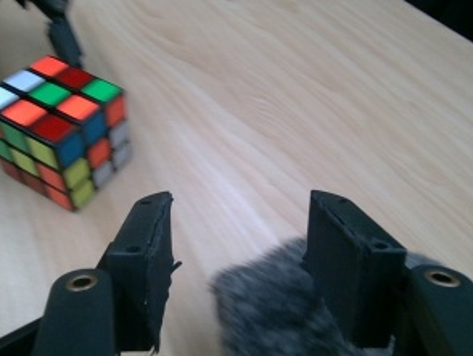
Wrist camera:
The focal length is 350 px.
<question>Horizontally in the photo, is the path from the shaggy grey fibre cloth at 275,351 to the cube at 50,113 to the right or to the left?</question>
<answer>left</answer>
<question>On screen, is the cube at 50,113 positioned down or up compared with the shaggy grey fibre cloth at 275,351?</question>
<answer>up</answer>
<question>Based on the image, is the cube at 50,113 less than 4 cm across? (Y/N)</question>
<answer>N</answer>
